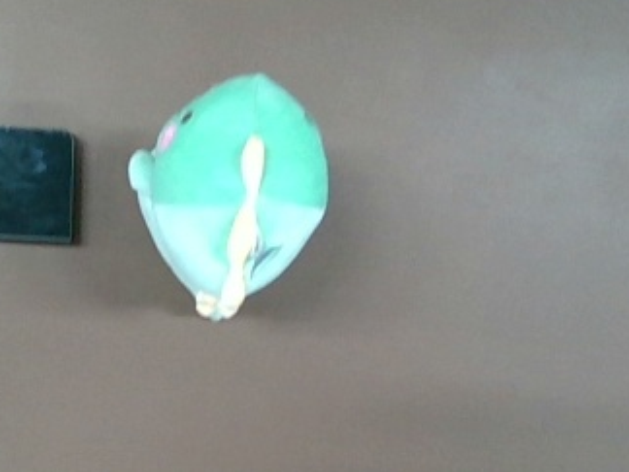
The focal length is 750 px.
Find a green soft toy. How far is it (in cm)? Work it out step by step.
Position in the image: (231, 185)
Edges: (161, 251), (314, 122)
Size in pixels = sqrt((314 - 161)^2 + (251 - 122)^2) = 200 px
Real size ≈ 11.7 cm
Depth = focal length * real size / size in pixels = 750 * 11.7 / 200 = 43.9 cm
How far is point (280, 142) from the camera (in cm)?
40.7
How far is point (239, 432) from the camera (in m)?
0.612
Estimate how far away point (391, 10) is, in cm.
56.8
